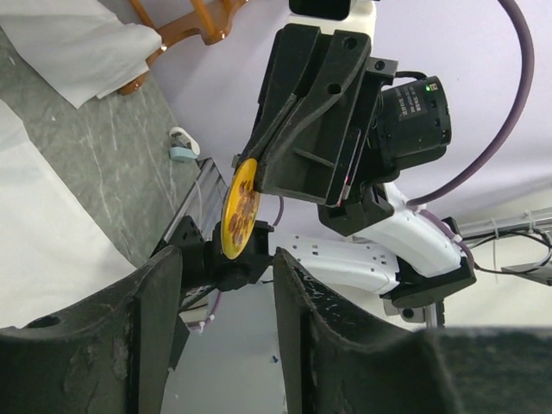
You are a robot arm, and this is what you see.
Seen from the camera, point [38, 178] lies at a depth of 0.351 meters.
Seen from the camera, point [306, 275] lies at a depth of 0.110 meters.
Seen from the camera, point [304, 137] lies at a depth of 0.212 meters.
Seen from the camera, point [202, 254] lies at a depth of 0.502 meters.
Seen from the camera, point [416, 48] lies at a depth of 0.628 meters.
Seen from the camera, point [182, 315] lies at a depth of 0.536 meters.
